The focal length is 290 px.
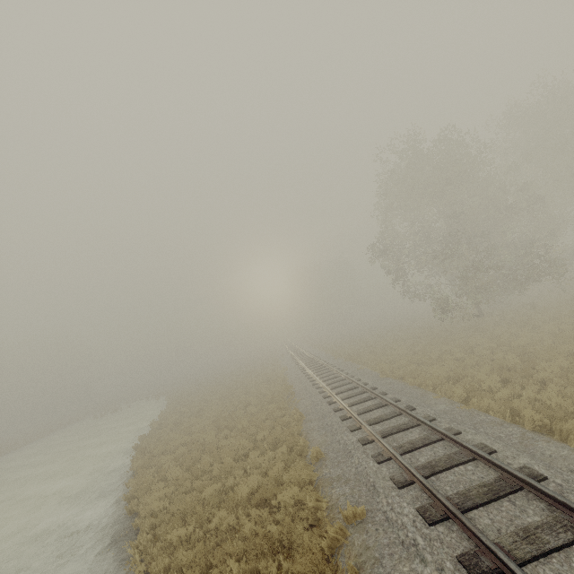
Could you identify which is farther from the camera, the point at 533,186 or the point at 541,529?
the point at 533,186

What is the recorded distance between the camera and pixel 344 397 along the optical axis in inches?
546

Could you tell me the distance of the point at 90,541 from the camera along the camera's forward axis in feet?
31.7

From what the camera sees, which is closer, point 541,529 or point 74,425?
point 541,529

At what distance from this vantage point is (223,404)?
69.2ft

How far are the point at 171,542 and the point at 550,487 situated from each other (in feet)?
29.0

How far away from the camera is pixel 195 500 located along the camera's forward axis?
30.1 feet

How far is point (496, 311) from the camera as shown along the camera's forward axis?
26781 mm

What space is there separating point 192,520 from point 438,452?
22.7 ft

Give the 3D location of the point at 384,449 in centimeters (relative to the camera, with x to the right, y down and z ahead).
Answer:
(275, 460, 810)

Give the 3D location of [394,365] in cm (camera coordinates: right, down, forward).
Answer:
(701, 513, 1877)

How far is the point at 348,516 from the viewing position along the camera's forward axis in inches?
240

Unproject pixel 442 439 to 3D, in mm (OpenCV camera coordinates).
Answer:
(4244, 4171, 7828)

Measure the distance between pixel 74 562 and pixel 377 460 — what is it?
9.75 meters

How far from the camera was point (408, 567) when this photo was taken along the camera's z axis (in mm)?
4727

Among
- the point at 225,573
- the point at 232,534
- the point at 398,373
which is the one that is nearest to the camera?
the point at 225,573

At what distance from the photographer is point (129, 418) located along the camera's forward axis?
3419 cm

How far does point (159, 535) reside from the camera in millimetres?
8203

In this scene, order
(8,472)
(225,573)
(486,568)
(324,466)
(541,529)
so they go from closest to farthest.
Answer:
(486,568), (541,529), (225,573), (324,466), (8,472)

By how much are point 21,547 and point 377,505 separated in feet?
46.0

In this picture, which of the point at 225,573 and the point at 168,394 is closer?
the point at 225,573
